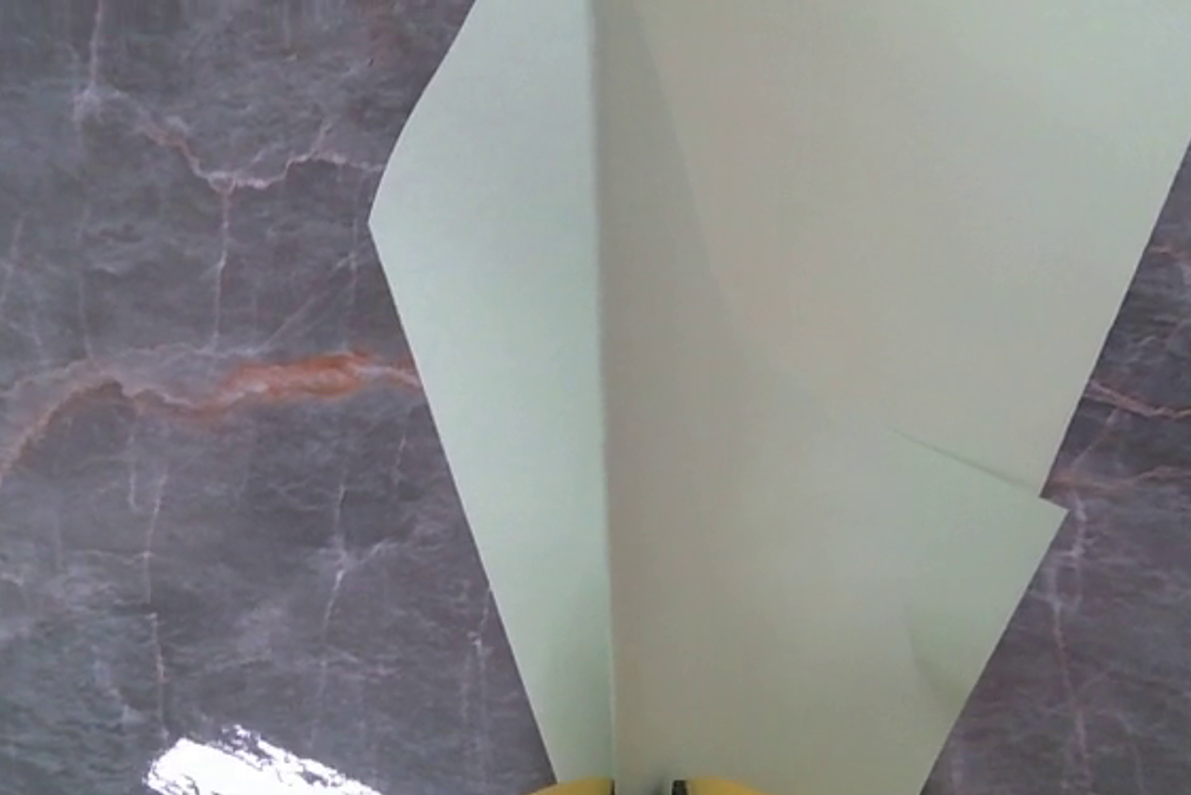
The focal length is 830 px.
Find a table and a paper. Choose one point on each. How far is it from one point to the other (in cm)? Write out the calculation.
Table: pixel (155, 531), depth ≈ 11.1 cm
Paper: pixel (814, 376), depth ≈ 10.3 cm
Difference across the image ≈ 8.9 cm
Depth difference = 11.1 - 10.3 = 0.8 cm
Distance = √(difference across the image² + depth difference²) = √(8.9² + 0.8²) = 8.9 cm
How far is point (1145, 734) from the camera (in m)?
0.10
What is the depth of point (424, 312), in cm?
11.0
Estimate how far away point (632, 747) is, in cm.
10.2
